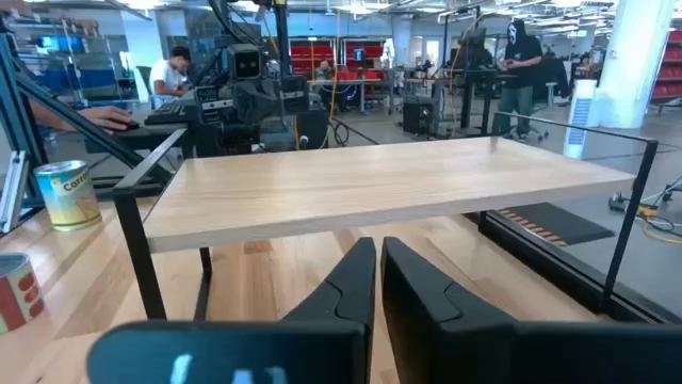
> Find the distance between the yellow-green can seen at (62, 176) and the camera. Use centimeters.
55.8
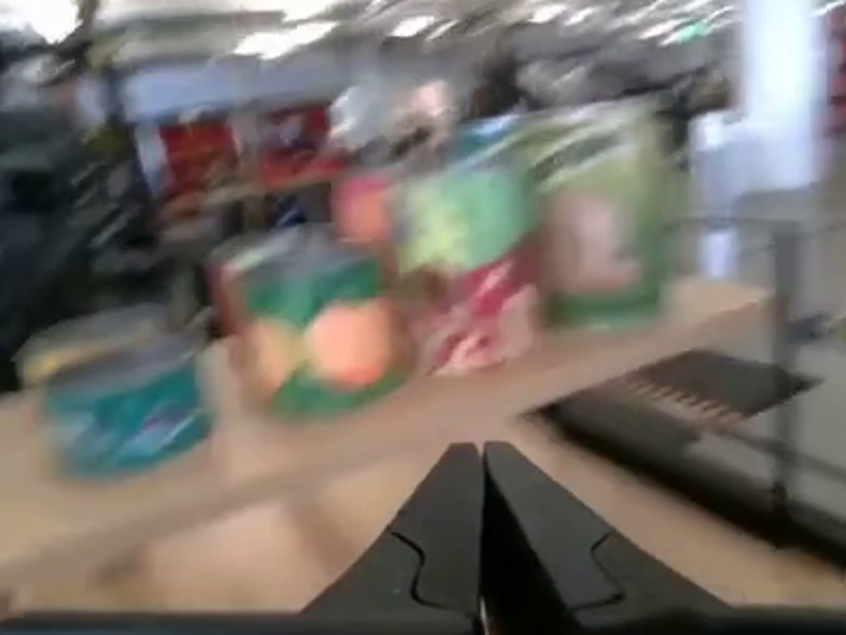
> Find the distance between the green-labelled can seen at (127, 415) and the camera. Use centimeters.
26.6
